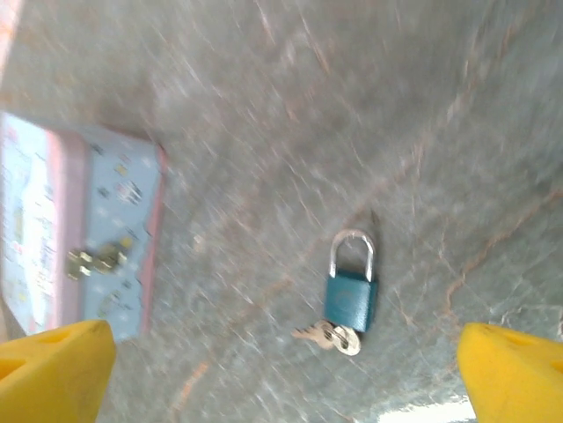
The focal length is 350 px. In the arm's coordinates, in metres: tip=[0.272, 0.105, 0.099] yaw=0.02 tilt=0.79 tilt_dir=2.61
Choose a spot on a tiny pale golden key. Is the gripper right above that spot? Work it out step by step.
Tiny pale golden key: pixel (325, 336)
Spot straight below the gripper: (405, 275)
Offset right in the picture ≈ -0.042 m
Offset up in the picture ≈ -0.040 m
Picture right, in the arm's axes = (cos(yaw), sin(yaw)) = (cos(0.02), sin(0.02)) = (1.000, 0.020)
Picture up, in the arm's axes = (-sin(yaw), cos(yaw)) = (-0.020, 1.000)
Move = offset right × picture right + offset up × picture up = -0.042 × (1.000, 0.020) + (-0.040) × (-0.020, 1.000) = (-0.041, -0.041) m
Goal = tip + move = (0.272, 0.105) + (-0.041, -0.041) = (0.231, 0.064) m
Length of the move = √((-0.041)² + (-0.041)²) = 0.058 m
Lined up (within 0.02 m)? 0.058 ≥ 0.02, so no
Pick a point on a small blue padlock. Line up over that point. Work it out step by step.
Small blue padlock: pixel (352, 300)
Spot straight below the gripper: (405, 275)
Offset right in the picture ≈ -0.022 m
Offset up in the picture ≈ -0.015 m
Picture right, in the arm's axes = (cos(yaw), sin(yaw)) = (cos(0.02), sin(0.02)) = (1.000, 0.020)
Picture up, in the arm's axes = (-sin(yaw), cos(yaw)) = (-0.020, 1.000)
Move = offset right × picture right + offset up × picture up = -0.022 × (1.000, 0.020) + (-0.015) × (-0.020, 1.000) = (-0.022, -0.015) m
Goal = tip + move = (0.272, 0.105) + (-0.022, -0.015) = (0.250, 0.090) m
Length of the move = √((-0.022)² + (-0.015)²) = 0.027 m
Lined up to begin with (within 0.02 m)? 0.027 ≥ 0.02, so no
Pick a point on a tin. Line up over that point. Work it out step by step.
Tin: pixel (79, 243)
Spot straight below the gripper: (405, 275)
Offset right in the picture ≈ -0.198 m
Offset up in the picture ≈ 0.002 m
Picture right, in the arm's axes = (cos(yaw), sin(yaw)) = (cos(0.02), sin(0.02)) = (1.000, 0.020)
Picture up, in the arm's axes = (-sin(yaw), cos(yaw)) = (-0.020, 1.000)
Move = offset right × picture right + offset up × picture up = -0.198 × (1.000, 0.020) + 0.002 × (-0.020, 1.000) = (-0.198, -0.002) m
Goal = tip + move = (0.272, 0.105) + (-0.198, -0.002) = (0.074, 0.103) m
Length of the move = √((-0.198)² + (-0.002)²) = 0.198 m
Lined up to begin with (within 0.02 m)? 0.198 ≥ 0.02, so no
